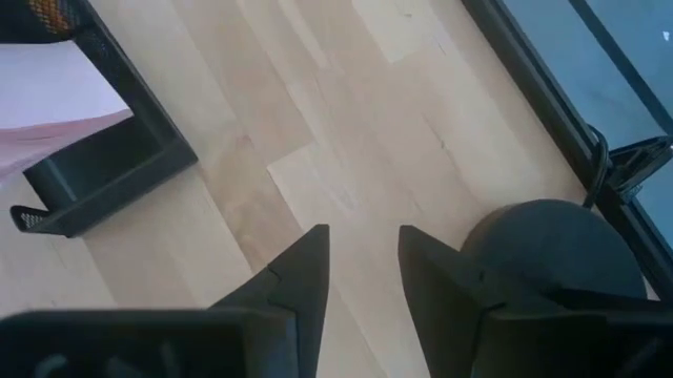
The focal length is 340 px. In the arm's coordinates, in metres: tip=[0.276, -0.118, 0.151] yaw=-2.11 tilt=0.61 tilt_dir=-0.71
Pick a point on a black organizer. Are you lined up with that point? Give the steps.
Black organizer: pixel (106, 169)
Where the gripper would land if lowered vertically: (325, 260)
Offset right in the picture ≈ -0.166 m
Offset up in the picture ≈ 0.066 m
Picture right, in the arm's axes = (cos(yaw), sin(yaw)) = (cos(-2.11), sin(-2.11)) = (-0.513, -0.858)
Picture up, in the arm's axes = (-sin(yaw), cos(yaw)) = (0.858, -0.513)
Move = offset right × picture right + offset up × picture up = -0.166 × (-0.513, -0.858) + 0.066 × (0.858, -0.513) = (0.142, 0.109) m
New position = tip + move = (0.276, -0.118) + (0.142, 0.109) = (0.418, -0.009) m
Distance to move = √(0.142² + 0.109²) = 0.179 m
Lined up (within 0.02 m)? 0.179 ≥ 0.02, so no
